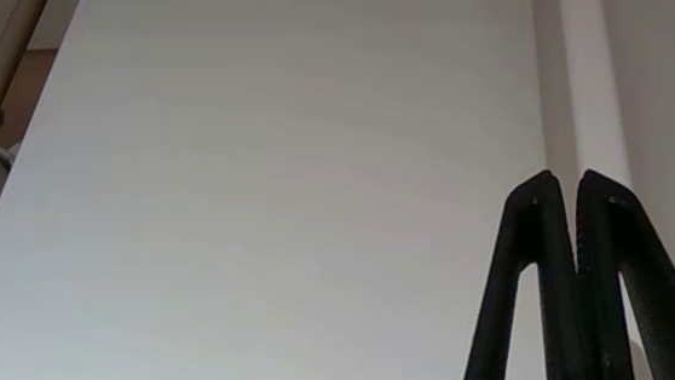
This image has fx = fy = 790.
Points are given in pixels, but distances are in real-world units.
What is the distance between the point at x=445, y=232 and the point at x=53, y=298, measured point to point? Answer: 15.3 cm
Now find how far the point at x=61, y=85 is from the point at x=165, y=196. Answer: 9.5 cm
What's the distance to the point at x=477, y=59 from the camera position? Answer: 37.5 cm
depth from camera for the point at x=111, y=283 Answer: 33.0 cm
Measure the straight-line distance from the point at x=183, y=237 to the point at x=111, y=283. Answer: 3.2 cm
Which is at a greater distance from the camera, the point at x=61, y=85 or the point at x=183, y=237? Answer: the point at x=61, y=85
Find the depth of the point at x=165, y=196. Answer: 35.4 cm
